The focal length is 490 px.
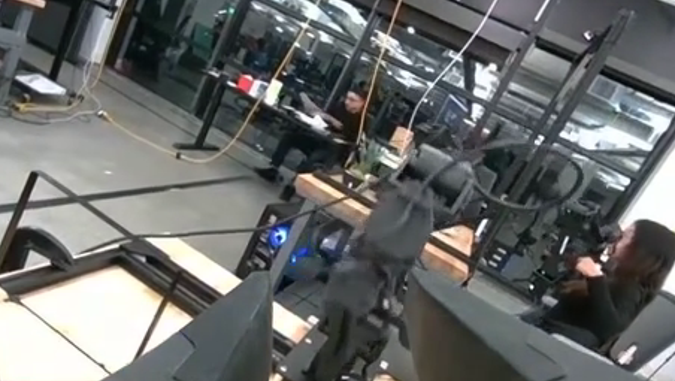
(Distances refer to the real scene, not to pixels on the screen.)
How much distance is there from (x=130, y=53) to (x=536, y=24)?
13.441 feet

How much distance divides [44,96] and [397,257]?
163.68 inches

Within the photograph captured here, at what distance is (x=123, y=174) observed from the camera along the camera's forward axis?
3.396 meters

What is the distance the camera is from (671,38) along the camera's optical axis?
3996 mm

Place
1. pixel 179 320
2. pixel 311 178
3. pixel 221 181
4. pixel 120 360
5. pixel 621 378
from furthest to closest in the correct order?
1. pixel 221 181
2. pixel 311 178
3. pixel 179 320
4. pixel 120 360
5. pixel 621 378

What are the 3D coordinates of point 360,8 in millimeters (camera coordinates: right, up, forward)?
(208, 1714, 4639)

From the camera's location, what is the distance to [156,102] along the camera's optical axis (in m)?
5.217

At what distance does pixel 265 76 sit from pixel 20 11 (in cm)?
210.4

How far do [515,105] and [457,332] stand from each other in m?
4.674

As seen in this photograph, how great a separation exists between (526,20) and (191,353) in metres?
4.841

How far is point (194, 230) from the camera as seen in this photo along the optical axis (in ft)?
10.223

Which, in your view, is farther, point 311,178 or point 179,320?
point 311,178

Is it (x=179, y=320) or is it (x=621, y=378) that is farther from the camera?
(x=179, y=320)

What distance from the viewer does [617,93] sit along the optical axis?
414.2 centimetres

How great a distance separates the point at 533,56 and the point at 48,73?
433.4 cm

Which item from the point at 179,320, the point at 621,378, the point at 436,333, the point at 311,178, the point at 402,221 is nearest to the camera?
the point at 621,378

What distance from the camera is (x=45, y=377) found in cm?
42.7

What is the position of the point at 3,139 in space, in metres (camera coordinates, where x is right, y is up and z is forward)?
(-2.153, 0.331, 2.950)

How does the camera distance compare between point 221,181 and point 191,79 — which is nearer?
point 221,181

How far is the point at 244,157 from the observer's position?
501.8cm

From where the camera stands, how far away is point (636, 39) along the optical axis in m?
4.092

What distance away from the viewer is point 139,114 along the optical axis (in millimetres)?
4953

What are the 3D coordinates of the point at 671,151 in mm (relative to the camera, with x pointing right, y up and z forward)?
(2467, 285, 3776)
